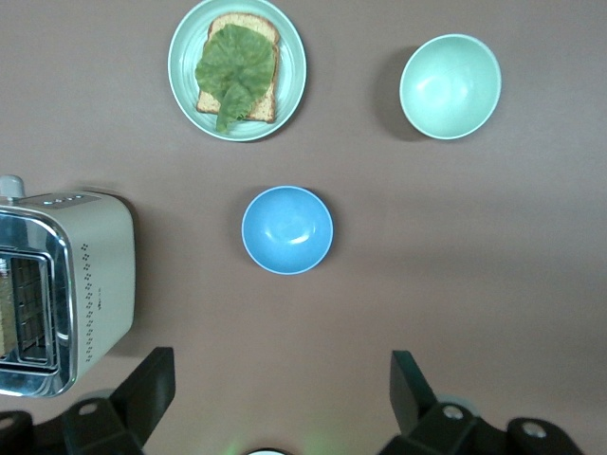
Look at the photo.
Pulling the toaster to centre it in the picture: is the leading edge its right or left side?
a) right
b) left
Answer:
a
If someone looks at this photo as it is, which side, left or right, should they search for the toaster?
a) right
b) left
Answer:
b
